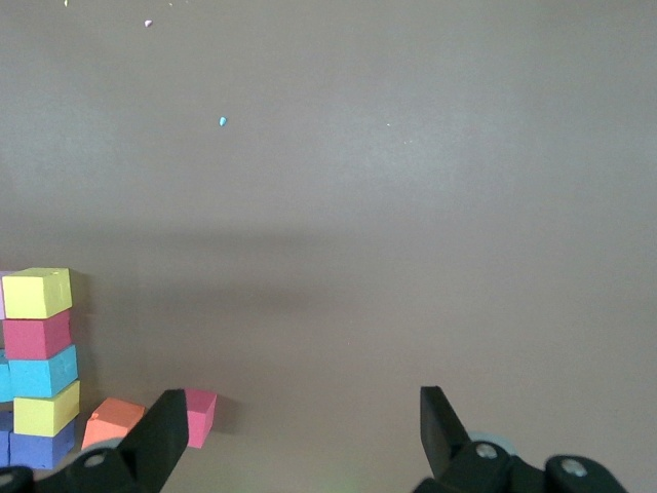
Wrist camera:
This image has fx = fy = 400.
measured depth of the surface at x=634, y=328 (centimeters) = 63.0
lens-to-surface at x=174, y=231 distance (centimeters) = 61.1
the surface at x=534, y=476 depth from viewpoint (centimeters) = 10.1
